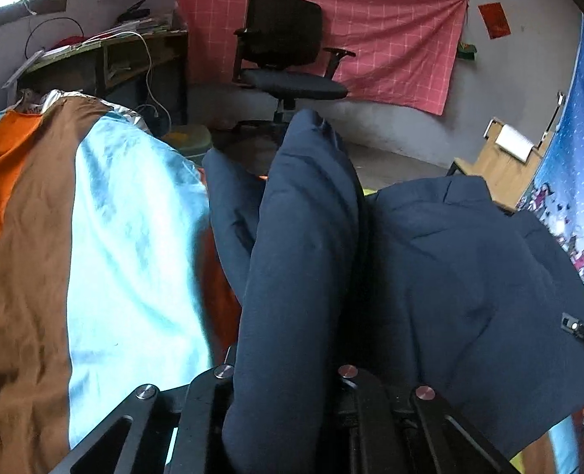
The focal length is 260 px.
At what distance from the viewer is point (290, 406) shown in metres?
0.059

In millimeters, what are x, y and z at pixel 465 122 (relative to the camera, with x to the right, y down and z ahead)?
(1498, -1017, 1703)

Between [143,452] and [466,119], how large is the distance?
2491 millimetres

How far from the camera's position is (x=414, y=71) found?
144.3 cm

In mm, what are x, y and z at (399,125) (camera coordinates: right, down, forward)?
(839, -883, 1762)

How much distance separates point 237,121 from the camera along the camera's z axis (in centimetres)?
163.6

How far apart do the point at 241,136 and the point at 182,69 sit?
58.2 cm

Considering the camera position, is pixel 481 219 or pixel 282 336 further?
pixel 481 219

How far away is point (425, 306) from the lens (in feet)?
0.474

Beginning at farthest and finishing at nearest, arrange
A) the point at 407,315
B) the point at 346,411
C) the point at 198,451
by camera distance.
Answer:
the point at 407,315 → the point at 346,411 → the point at 198,451

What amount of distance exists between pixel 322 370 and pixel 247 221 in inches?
4.15

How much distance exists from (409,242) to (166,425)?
0.172 metres

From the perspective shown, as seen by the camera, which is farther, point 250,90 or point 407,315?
point 250,90

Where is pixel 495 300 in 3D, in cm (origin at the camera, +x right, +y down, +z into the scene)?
(15.1, 4.3, 14.2)

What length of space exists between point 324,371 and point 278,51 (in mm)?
1539

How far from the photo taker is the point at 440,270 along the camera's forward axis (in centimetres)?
15.7

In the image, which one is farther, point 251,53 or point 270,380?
point 251,53

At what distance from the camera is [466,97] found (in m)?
1.538

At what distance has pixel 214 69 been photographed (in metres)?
1.270

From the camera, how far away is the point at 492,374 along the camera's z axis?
12.2 cm

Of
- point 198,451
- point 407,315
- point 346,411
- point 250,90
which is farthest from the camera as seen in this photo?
point 250,90

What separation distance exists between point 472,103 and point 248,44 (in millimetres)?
1800

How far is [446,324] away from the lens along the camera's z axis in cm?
14.0
